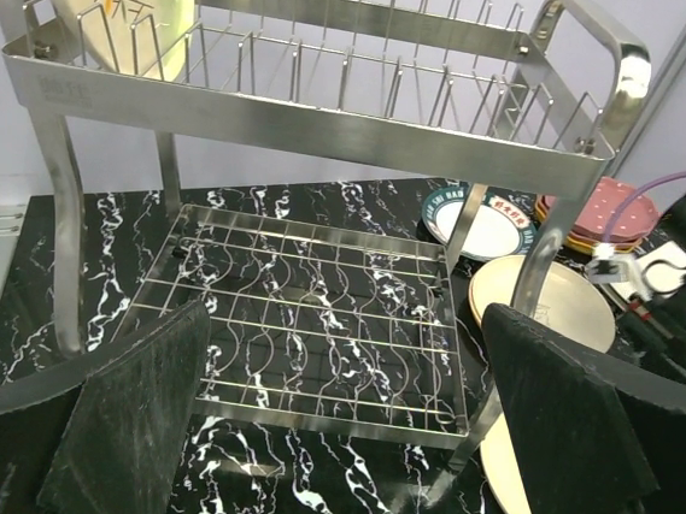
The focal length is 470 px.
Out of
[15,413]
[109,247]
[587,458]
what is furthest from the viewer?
[109,247]

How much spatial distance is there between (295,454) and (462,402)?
20.0 cm

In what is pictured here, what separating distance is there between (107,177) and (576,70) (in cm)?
82.9

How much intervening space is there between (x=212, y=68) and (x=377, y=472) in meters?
0.57

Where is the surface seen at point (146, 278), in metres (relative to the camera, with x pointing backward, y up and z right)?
(-0.613, -0.028, -0.253)

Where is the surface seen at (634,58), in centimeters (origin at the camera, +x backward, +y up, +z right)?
(-28.5, 12.4, 18.3)

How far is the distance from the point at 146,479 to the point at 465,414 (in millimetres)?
487

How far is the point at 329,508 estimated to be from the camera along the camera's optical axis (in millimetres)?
457

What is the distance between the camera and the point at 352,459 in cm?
49.6

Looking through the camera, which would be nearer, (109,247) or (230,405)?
(230,405)

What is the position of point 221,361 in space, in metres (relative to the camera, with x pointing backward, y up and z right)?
(-0.562, -0.124, -0.144)

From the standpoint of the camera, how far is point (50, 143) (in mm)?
335

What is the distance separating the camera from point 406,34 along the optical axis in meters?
0.46

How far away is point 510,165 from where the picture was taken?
0.27 metres

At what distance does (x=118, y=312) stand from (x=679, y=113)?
1030 millimetres

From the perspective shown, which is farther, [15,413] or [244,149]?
[244,149]

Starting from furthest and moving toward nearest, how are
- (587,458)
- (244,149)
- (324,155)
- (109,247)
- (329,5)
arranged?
1. (244,149)
2. (109,247)
3. (329,5)
4. (324,155)
5. (587,458)

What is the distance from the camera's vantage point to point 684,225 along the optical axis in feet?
1.51

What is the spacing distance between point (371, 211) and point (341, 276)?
0.574ft

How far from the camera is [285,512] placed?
0.45 meters

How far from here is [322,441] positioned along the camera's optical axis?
507 mm

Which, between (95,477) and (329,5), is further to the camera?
(329,5)

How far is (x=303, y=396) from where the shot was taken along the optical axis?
542 millimetres
